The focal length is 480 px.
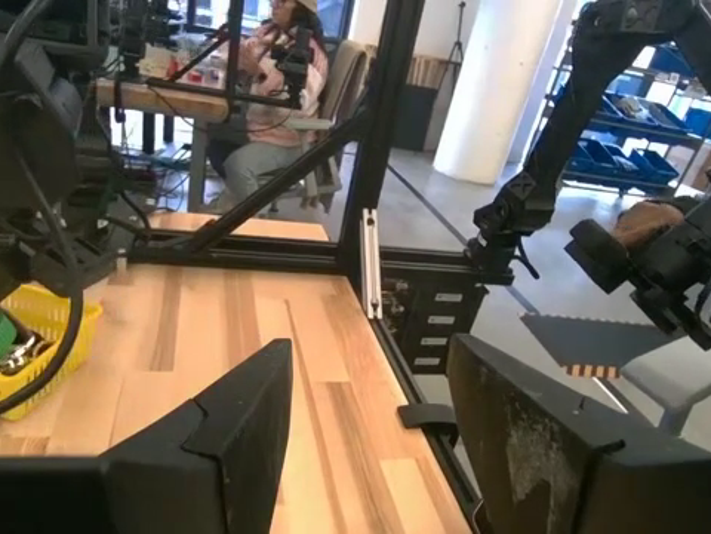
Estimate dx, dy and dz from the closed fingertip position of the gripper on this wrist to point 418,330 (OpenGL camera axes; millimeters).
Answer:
(97, -83, -680)

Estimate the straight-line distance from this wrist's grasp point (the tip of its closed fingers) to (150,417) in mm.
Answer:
361

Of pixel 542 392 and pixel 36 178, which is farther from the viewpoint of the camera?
pixel 36 178

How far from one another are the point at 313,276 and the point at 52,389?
0.36 m

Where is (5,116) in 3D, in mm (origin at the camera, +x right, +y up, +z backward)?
(-172, 74, -225)

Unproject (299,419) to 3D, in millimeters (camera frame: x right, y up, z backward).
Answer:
(-52, -141, -440)

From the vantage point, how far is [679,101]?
14.980 feet

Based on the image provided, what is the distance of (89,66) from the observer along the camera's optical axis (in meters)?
0.27

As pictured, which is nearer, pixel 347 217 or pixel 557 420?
pixel 557 420

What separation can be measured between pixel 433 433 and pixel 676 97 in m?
5.32

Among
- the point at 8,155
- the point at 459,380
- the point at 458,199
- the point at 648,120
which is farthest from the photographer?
the point at 648,120

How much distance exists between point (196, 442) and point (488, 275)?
2.511 feet

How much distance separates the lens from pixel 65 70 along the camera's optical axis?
0.877 feet

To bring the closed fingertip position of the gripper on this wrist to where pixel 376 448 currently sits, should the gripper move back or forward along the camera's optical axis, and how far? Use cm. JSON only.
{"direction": "forward", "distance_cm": 31.8}

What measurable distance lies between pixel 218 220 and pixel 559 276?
9.603 feet

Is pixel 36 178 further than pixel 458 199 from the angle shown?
No

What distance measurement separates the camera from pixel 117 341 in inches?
18.81

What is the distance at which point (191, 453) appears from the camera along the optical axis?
57 millimetres

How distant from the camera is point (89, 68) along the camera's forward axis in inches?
10.89

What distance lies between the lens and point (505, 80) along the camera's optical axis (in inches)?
159.61

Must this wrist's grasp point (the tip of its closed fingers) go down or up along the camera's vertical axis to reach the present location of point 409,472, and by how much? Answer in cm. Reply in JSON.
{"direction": "down", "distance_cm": 15.6}

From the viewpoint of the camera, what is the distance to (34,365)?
14.11 inches

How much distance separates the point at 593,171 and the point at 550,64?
1061mm

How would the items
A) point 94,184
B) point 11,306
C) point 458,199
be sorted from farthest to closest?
1. point 458,199
2. point 94,184
3. point 11,306

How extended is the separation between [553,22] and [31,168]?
4517 millimetres

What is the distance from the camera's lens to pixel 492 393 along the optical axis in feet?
0.28

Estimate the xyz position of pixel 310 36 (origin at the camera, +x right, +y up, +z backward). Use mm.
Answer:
(-170, 856, -1777)
